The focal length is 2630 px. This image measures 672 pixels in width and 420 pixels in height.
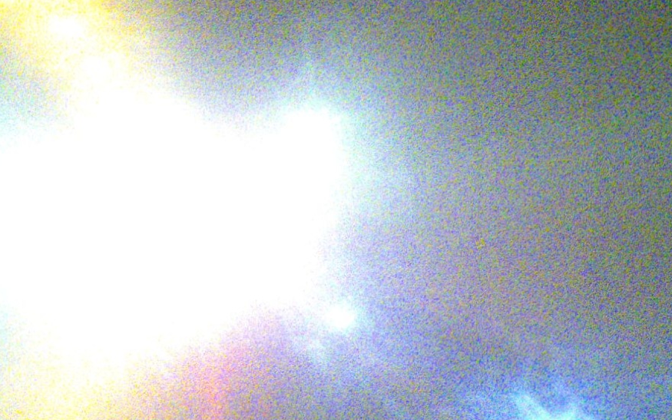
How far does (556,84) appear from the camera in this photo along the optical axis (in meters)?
26.4

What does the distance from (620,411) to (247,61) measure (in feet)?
99.3

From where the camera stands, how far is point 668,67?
776 inches

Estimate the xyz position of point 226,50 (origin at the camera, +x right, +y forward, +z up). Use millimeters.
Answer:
(-2101, 50827, 3067)

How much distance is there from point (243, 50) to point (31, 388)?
25432 millimetres

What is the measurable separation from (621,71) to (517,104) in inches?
317

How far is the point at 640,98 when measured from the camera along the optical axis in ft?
70.7

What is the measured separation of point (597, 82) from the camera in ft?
77.4

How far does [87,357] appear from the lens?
32394 millimetres

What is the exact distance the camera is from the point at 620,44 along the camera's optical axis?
71.9 feet

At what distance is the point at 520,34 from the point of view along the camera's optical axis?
28436mm

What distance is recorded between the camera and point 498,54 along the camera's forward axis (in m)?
31.1

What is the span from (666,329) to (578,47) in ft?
17.3

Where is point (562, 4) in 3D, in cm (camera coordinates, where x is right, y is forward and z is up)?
(213, 2498, 192)

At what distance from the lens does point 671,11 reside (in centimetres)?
1910

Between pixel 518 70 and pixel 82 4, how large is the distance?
1088 cm

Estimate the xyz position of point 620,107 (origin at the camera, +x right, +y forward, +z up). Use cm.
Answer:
(240, 2240, 86)
